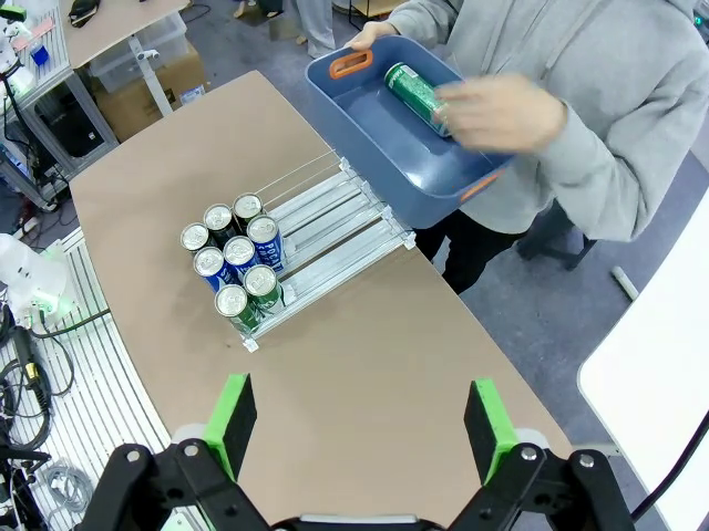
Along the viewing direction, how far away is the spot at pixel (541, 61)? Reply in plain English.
The photo places the spot at pixel (541, 61) at a depth of 48.4 cm.
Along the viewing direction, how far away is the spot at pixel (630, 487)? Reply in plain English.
The photo places the spot at pixel (630, 487) at a depth of 134.1 cm.
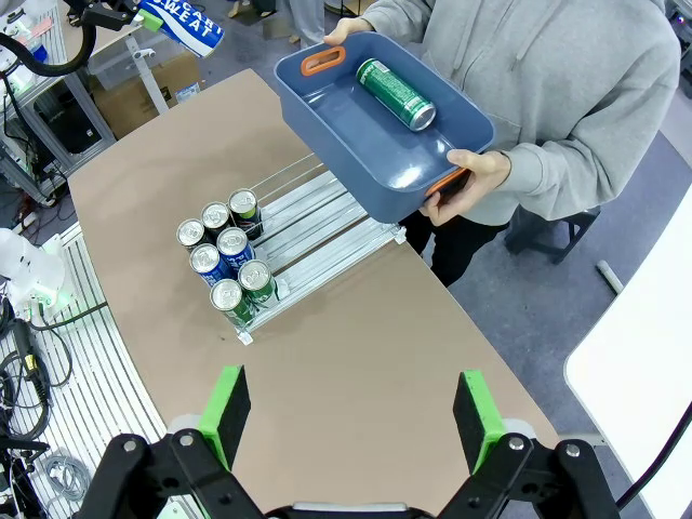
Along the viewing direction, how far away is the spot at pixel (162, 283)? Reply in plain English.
The photo places the spot at pixel (162, 283) at a depth of 74.3 cm.
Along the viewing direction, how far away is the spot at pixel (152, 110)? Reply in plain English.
The photo places the spot at pixel (152, 110) at a depth of 183.7 cm.
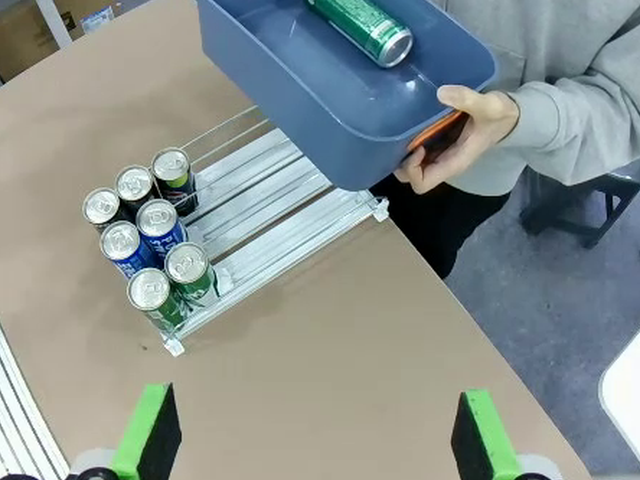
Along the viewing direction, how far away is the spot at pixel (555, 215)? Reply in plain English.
The photo places the spot at pixel (555, 215) at a depth of 171.9 cm.
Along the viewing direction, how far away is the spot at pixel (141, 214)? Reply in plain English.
The photo places the spot at pixel (141, 214) at a depth of 62.5 cm.
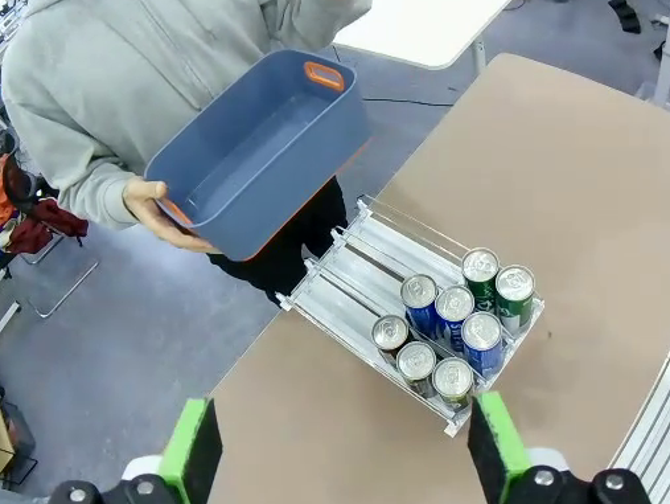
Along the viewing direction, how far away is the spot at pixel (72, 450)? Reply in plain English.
The photo places the spot at pixel (72, 450) at a depth of 183.6 cm.
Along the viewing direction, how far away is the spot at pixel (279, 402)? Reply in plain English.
The photo places the spot at pixel (279, 402) at a depth of 75.7 cm.
